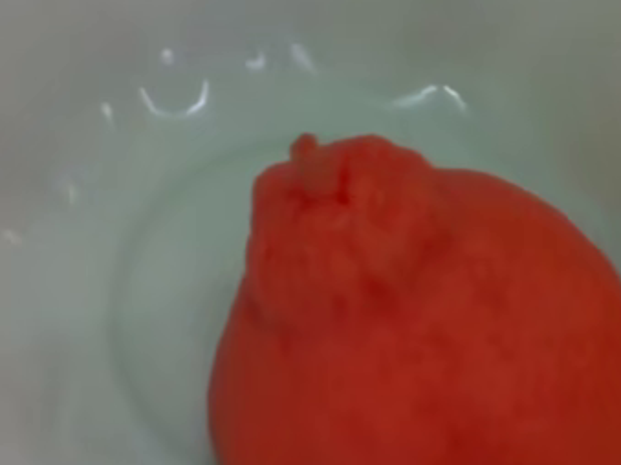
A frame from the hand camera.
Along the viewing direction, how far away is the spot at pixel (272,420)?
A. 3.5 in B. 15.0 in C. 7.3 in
C
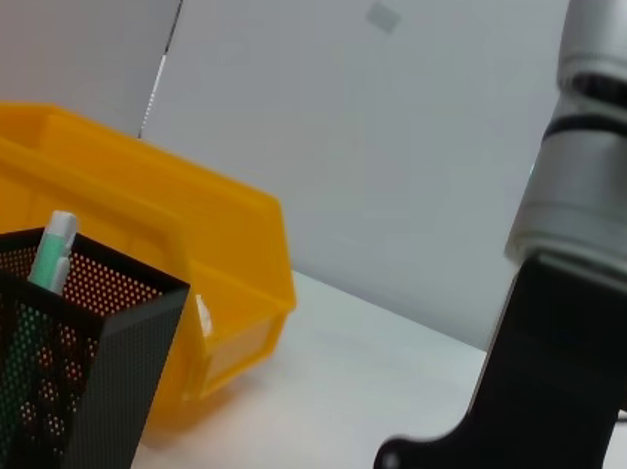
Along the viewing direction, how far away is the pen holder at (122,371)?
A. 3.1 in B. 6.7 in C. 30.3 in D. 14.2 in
D
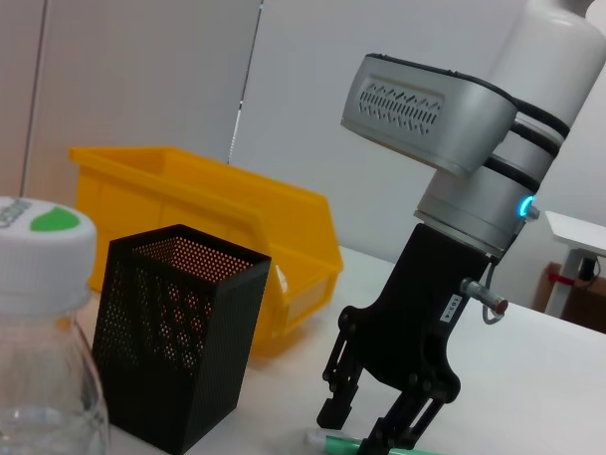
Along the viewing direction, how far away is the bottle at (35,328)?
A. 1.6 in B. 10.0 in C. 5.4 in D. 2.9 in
C
